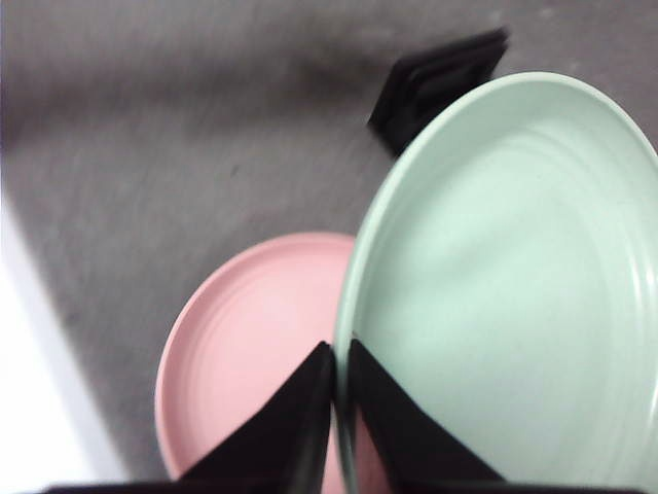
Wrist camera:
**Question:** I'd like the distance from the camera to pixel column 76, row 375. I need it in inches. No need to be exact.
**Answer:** 12 inches.

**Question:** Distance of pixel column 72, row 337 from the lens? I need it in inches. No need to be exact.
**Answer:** 12 inches.

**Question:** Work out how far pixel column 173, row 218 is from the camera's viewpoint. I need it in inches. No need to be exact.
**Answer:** 14 inches.

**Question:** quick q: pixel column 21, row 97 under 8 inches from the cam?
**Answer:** Nope.

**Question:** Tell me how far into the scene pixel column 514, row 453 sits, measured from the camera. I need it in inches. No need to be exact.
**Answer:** 7 inches.

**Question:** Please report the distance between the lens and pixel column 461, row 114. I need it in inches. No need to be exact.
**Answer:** 5 inches.

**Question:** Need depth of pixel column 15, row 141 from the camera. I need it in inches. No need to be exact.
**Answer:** 14 inches.

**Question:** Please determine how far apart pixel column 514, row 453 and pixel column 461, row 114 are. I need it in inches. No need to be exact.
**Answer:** 5 inches.

